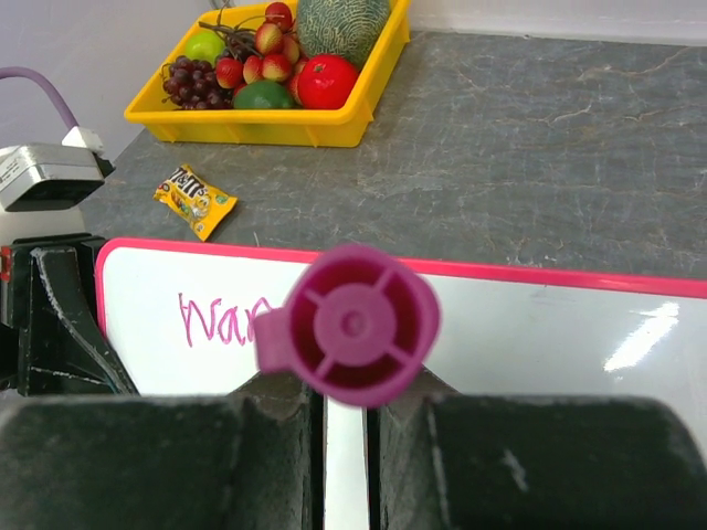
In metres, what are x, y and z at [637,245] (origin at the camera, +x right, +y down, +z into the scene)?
(0.233, -0.016, 0.348)

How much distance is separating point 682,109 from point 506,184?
17.3 centimetres

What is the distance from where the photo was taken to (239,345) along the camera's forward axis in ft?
0.757

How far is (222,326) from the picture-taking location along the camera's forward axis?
234mm

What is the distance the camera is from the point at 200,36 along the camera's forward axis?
0.653 meters

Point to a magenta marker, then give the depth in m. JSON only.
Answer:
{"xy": [359, 326], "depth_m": 0.065}

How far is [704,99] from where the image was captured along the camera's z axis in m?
0.397

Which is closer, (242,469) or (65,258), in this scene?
(242,469)

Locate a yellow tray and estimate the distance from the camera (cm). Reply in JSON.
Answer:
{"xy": [254, 127], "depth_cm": 53.7}

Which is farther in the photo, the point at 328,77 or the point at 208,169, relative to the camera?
the point at 208,169

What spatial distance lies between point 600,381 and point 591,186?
11.13 inches

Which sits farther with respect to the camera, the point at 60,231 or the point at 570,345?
the point at 60,231

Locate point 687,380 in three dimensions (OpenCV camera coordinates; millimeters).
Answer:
(119, 41, 151)

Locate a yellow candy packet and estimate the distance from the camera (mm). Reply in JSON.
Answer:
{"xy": [194, 199], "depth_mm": 527}

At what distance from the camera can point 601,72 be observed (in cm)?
45.4

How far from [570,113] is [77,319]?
0.470 m

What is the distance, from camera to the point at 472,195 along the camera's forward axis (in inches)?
16.72

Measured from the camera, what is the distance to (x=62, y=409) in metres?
0.035

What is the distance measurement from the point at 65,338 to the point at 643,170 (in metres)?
0.467

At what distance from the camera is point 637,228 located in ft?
1.165
